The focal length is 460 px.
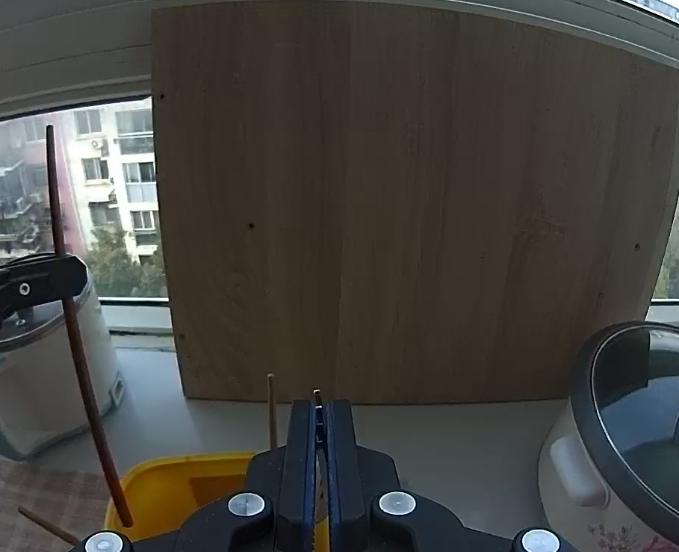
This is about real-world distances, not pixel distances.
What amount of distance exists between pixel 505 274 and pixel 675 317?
47.3 cm

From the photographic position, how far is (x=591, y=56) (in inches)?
13.95

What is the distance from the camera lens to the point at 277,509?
79mm

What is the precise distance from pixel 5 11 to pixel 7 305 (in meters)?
0.413

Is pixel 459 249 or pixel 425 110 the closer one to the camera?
pixel 425 110

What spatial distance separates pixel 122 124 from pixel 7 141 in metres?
0.173

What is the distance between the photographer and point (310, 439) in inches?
4.06

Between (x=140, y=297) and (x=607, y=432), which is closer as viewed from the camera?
(x=607, y=432)

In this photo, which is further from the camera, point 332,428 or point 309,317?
point 309,317

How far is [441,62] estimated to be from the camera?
0.360m

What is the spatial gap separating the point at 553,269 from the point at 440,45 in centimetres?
25.0

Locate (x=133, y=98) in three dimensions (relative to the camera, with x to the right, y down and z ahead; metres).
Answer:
(-0.222, -0.196, 0.439)

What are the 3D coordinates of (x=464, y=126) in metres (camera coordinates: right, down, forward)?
(0.112, -0.133, 0.384)

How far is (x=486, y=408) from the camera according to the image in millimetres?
509

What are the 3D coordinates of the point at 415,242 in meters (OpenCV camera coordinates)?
(0.071, -0.032, 0.428)

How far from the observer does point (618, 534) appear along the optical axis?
0.854 feet

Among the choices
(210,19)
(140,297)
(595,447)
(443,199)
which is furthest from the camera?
(140,297)

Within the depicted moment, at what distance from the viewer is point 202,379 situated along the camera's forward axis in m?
0.485

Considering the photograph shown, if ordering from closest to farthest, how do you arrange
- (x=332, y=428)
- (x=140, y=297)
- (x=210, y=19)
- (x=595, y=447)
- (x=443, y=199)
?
(x=332, y=428) → (x=595, y=447) → (x=210, y=19) → (x=443, y=199) → (x=140, y=297)

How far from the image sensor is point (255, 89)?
14.37 inches

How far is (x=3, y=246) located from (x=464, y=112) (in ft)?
2.051

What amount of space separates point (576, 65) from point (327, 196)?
271mm

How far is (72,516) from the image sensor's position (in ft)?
1.130
